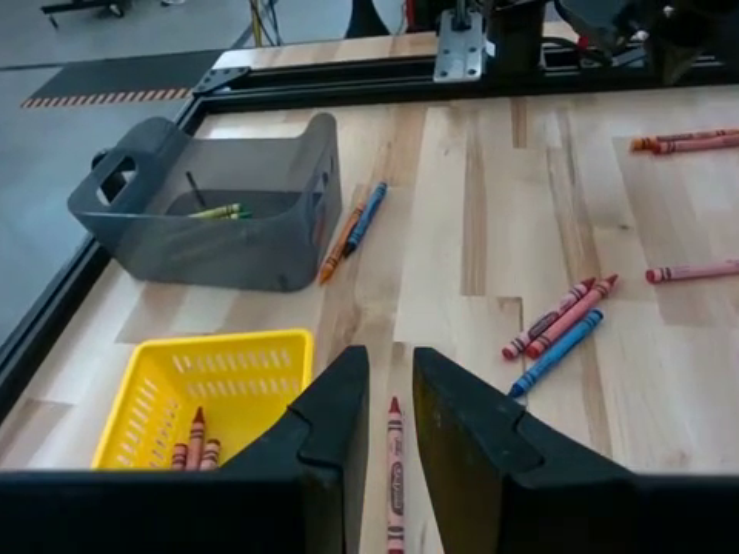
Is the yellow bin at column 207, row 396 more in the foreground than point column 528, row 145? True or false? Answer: True.
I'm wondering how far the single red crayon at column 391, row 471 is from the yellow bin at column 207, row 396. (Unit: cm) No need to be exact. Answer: 13 centimeters.
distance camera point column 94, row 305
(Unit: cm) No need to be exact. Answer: 41 centimeters.
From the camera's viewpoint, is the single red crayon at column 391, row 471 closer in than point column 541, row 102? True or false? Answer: True.
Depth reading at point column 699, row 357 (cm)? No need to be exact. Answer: 31 centimeters.
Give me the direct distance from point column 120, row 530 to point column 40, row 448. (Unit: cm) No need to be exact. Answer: 37 centimeters.
